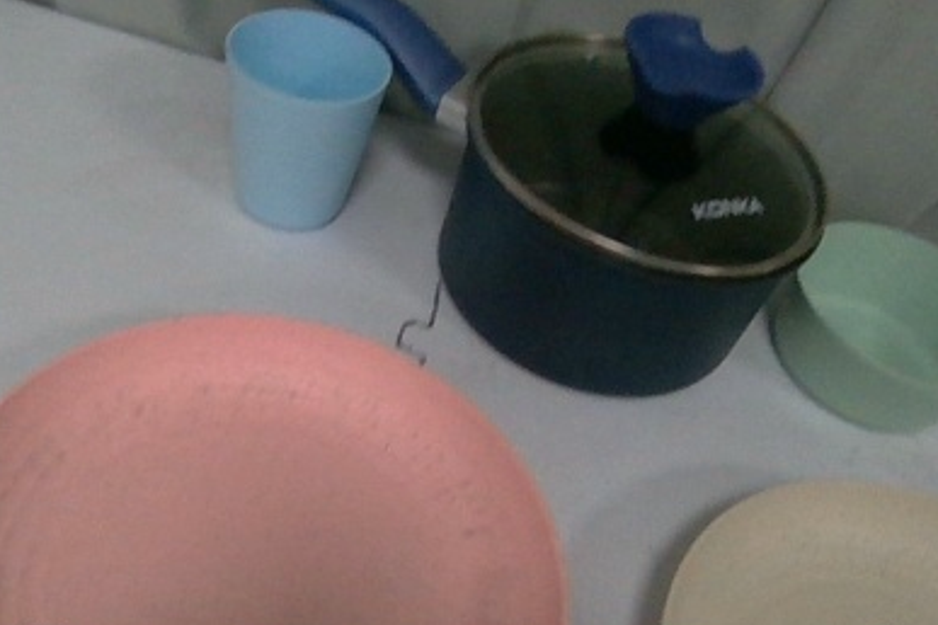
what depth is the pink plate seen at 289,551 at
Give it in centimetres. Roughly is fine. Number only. 37
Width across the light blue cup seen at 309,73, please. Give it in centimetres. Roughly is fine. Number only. 6
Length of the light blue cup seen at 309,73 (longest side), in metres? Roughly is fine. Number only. 0.10
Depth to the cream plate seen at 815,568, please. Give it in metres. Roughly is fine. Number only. 0.41
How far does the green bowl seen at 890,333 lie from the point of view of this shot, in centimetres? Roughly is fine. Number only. 52
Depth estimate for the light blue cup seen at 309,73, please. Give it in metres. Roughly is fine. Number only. 0.47
